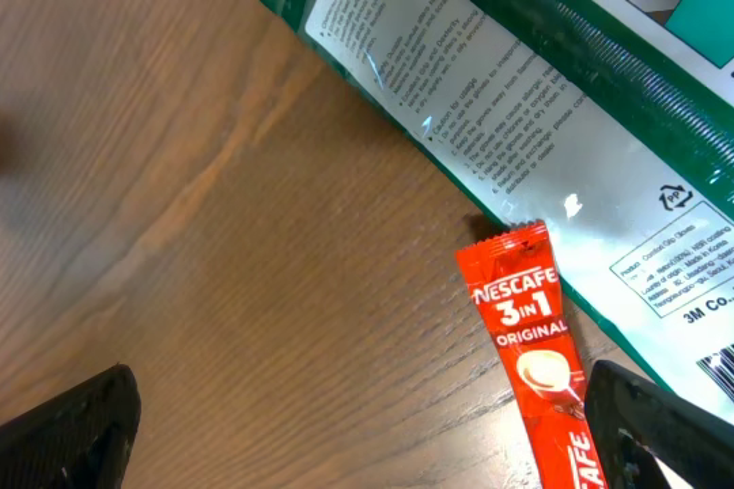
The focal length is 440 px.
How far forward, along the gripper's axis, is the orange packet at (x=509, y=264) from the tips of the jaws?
Still 7.0 cm.
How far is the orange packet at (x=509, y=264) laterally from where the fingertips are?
From here, 5.5 cm to the right.
